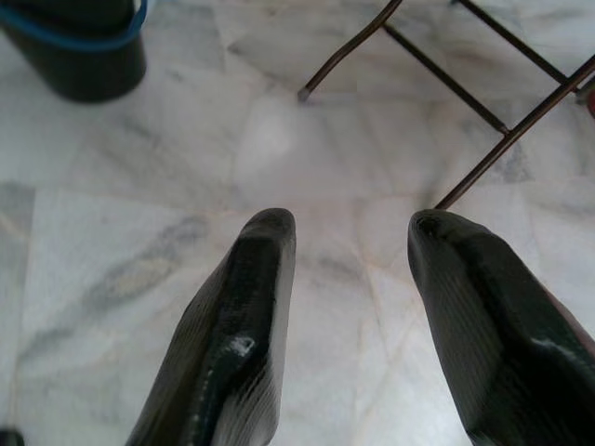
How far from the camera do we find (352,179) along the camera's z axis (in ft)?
2.814

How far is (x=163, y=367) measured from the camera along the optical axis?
57mm

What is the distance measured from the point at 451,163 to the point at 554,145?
31.3cm

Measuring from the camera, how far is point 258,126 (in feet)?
2.911

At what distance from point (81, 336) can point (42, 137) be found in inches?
18.27

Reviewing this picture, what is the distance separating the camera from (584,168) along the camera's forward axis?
950 millimetres

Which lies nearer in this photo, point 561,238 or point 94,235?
point 94,235

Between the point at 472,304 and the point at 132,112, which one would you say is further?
the point at 132,112

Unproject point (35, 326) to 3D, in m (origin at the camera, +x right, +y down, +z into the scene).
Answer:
(-0.450, 0.198, 0.661)

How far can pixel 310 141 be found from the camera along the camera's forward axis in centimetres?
88.6

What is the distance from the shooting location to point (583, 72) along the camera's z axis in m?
0.649

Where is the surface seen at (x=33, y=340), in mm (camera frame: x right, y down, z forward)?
(-446, 219, 651)

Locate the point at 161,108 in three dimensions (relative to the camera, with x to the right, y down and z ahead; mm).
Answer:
(-307, -250, 883)

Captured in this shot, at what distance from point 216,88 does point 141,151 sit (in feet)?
0.777

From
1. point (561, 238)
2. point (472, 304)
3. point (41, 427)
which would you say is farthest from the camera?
point (561, 238)

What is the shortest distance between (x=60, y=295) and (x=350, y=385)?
0.552 m

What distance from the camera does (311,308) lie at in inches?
28.67

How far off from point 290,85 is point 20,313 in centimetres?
74.3

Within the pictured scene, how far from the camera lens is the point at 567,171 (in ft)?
3.082

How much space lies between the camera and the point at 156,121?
87.1cm

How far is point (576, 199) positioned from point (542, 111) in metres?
0.344

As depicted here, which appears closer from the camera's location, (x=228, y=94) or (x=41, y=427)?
(x=41, y=427)

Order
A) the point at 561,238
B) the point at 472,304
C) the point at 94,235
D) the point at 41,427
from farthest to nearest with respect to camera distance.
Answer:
the point at 561,238 > the point at 94,235 > the point at 41,427 > the point at 472,304
